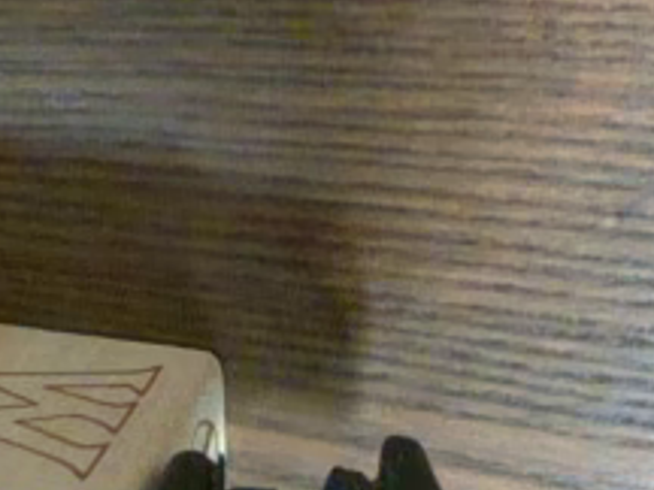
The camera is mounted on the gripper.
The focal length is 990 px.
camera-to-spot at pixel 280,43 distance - 97 millimetres
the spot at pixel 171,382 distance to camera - 107 millimetres
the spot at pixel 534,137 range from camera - 96 millimetres
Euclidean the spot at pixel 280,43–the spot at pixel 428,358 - 37 millimetres
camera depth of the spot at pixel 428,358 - 107 millimetres
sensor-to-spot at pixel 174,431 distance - 100 millimetres
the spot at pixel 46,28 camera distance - 101 millimetres
